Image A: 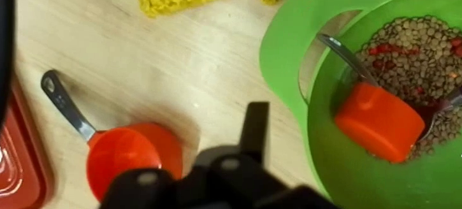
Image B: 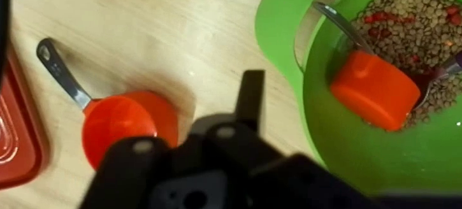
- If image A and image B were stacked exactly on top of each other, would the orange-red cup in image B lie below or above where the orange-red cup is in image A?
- Above.
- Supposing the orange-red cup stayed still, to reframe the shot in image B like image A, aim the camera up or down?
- Up.
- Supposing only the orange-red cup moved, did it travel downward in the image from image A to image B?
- No.
